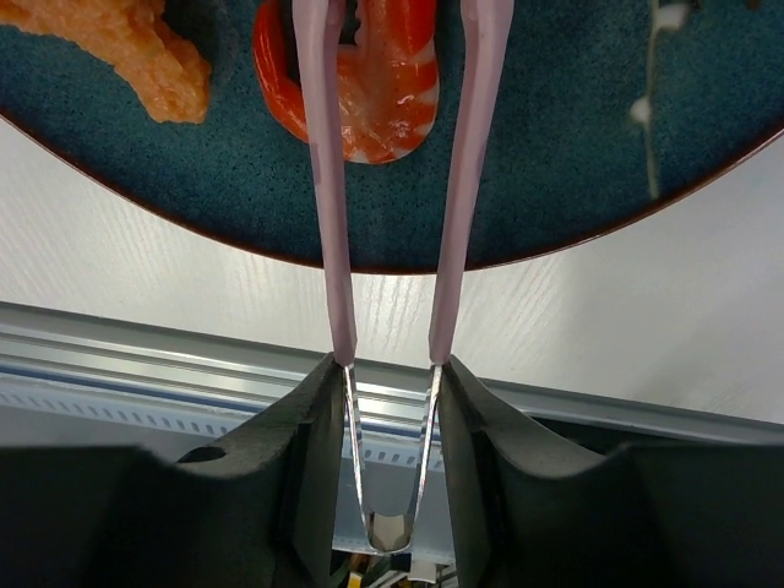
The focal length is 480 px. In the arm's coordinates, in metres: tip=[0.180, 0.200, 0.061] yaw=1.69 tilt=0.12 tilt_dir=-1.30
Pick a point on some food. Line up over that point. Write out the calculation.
Food: pixel (126, 33)
Going straight down, the gripper lands at: (409, 236)
Gap right in the image ≈ -0.054 m
Gap up in the image ≈ 0.088 m
Image right, in the arm's axes = (cos(yaw), sin(yaw)) = (cos(1.69), sin(1.69)) = (-0.119, 0.993)
Image up, in the arm's axes = (-sin(yaw), cos(yaw)) = (-0.993, -0.119)
Move = gap right × image right + gap up × image up = -0.054 × (-0.119, 0.993) + 0.088 × (-0.993, -0.119) = (-0.081, -0.064) m
New position = tip + move = (0.180, 0.200) + (-0.081, -0.064) = (0.099, 0.136) m
Distance to move = √((-0.081)² + (-0.064)²) = 0.103 m
Lined up before the move (within 0.02 m)? 0.103 ≥ 0.02, so no
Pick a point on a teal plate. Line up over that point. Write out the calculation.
Teal plate: pixel (565, 178)
Going straight down, the gripper lands at: (409, 236)
Gap right in the image ≈ 0.044 m
Gap up in the image ≈ 0.047 m
Image right, in the arm's axes = (cos(yaw), sin(yaw)) = (cos(1.69), sin(1.69)) = (-0.119, 0.993)
Image up, in the arm's axes = (-sin(yaw), cos(yaw)) = (-0.993, -0.119)
Move = gap right × image right + gap up × image up = 0.044 × (-0.119, 0.993) + 0.047 × (-0.993, -0.119) = (-0.052, 0.038) m
New position = tip + move = (0.180, 0.200) + (-0.052, 0.038) = (0.128, 0.238) m
Distance to move = √((-0.052)² + 0.038²) = 0.064 m
Lined up before the move (within 0.02 m)? 0.064 ≥ 0.02, so no
